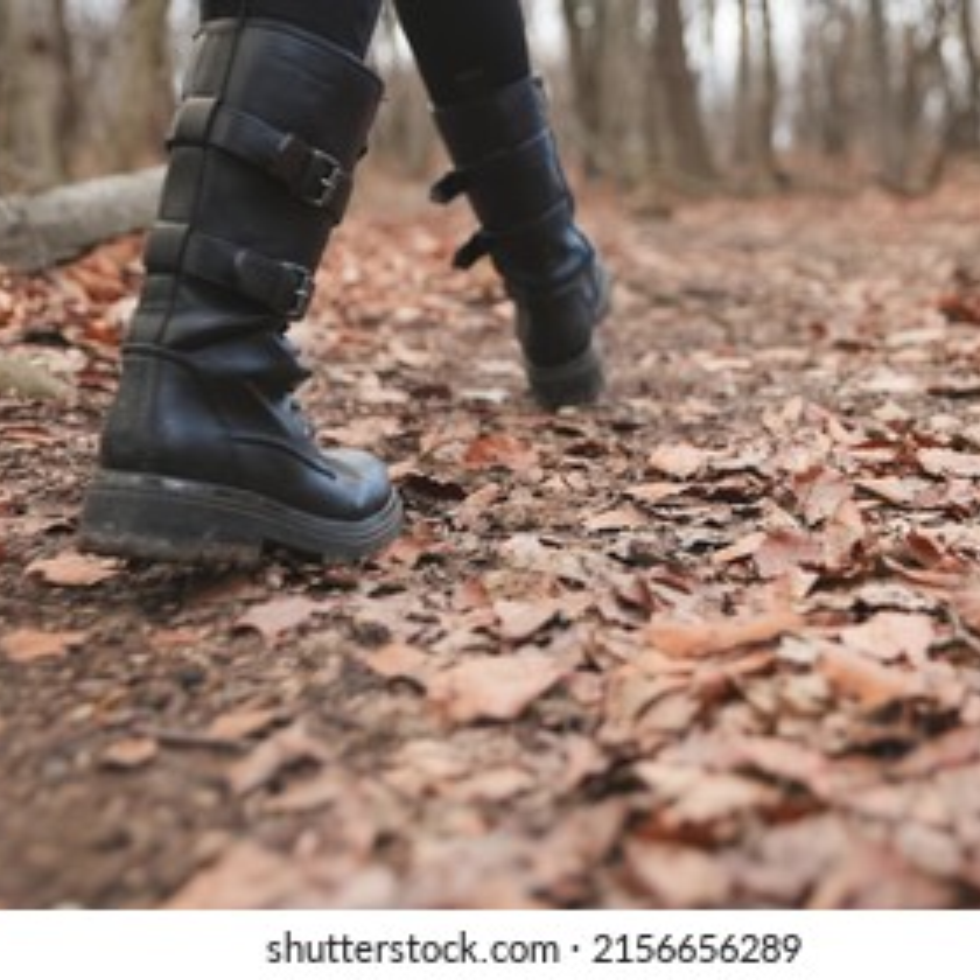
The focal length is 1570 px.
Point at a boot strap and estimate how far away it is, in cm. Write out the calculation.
Position in the image: (267, 152)
Edge pixels: (180, 110), (351, 194)
Apparent span = sqrt((351 - 180)**2 + (194 - 110)**2) = 191 px
True span ~ 12.1 cm
Depth = focal length * true span / apparent span = 1570 * 12.1 / 191 = 99.5 cm
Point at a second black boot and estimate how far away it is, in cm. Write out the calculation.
Position in the image: (236, 320)
Edge pixels: (215, 558), (271, 26)
Apparent span = sqrt((271 - 215)**2 + (558 - 26)**2) = 535 px
True span ~ 34.1 cm
Depth = focal length * true span / apparent span = 1570 * 34.1 / 535 = 100.1 cm
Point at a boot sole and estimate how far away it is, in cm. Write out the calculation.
Position in the image: (218, 523)
Edge pixels: (85, 512), (393, 537)
Apparent span = sqrt((393 - 85)**2 + (537 - 512)**2) = 309 px
True span ~ 19.6 cm
Depth = focal length * true span / apparent span = 1570 * 19.6 / 309 = 99.6 cm
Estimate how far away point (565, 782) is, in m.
0.824
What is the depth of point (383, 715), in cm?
89.1
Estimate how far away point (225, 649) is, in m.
0.963
